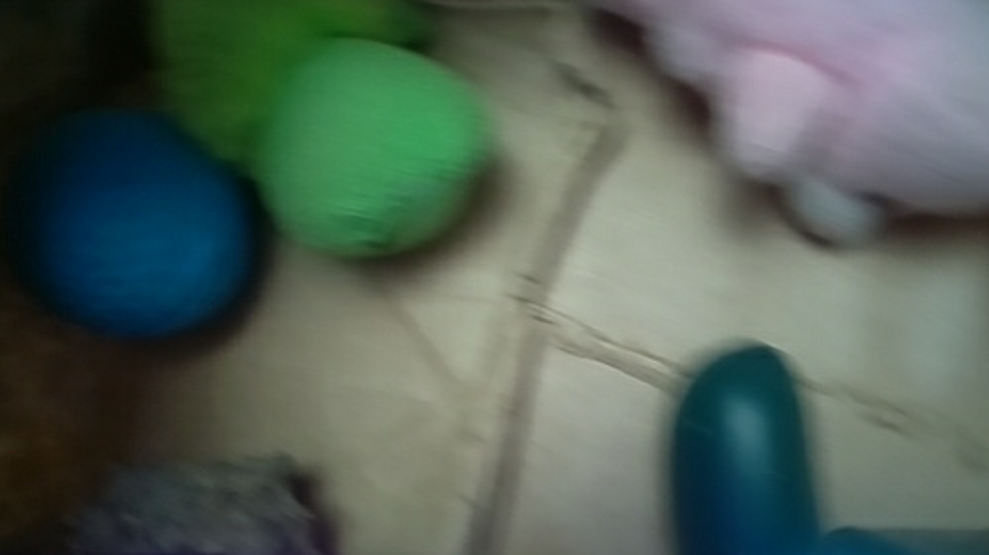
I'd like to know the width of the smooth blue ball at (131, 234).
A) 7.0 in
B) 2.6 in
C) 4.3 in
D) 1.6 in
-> D
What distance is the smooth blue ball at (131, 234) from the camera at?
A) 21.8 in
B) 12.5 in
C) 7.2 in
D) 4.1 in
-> D
